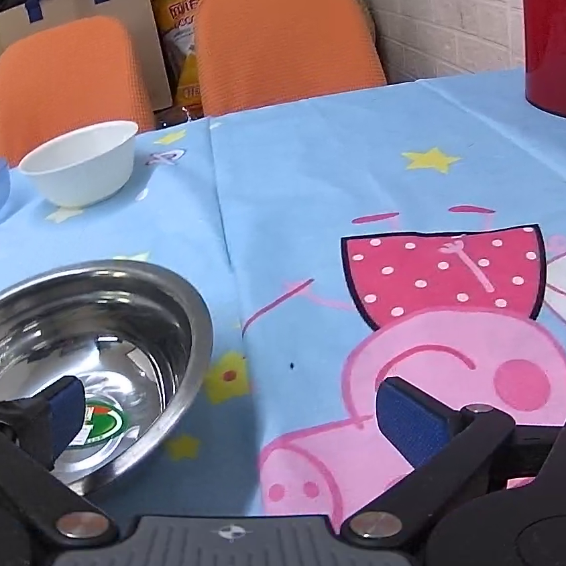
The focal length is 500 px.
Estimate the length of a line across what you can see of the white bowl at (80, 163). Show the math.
True span ≈ 9.3 cm
Opposite edges: (33, 186), (135, 148)
Span in pixels = √((135 - 33)² + (186 - 148)²) = 109 px
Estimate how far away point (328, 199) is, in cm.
34.8
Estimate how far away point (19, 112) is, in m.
0.940
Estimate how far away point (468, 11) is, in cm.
74.0
